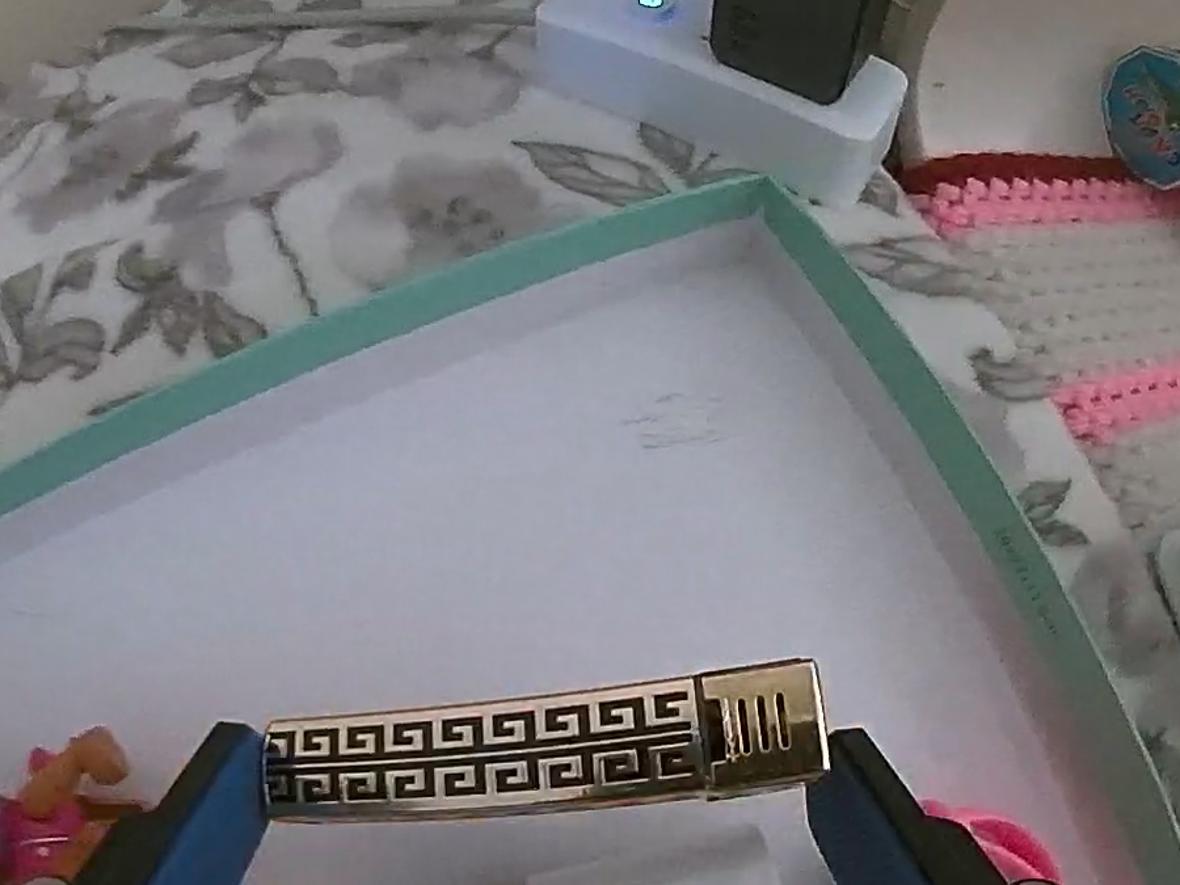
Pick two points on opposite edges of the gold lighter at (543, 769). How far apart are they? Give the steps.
True size ≈ 1.5 cm
Opposite edges: (535, 696), (548, 811)
Apparent size = √((548 - 535)² + (811 - 696)²) = 116 px
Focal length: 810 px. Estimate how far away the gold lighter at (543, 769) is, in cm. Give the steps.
Distance = focal length · true size / apparent size = 810 · 1.5 / 116 = 10.5 cm
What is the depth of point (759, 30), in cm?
18.3
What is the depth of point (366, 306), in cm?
17.3
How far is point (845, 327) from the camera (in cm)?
17.6
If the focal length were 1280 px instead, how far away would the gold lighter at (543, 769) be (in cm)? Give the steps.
Distance = focal length · true size / apparent size = 1280 · 1.5 / 116 = 16.6 cm
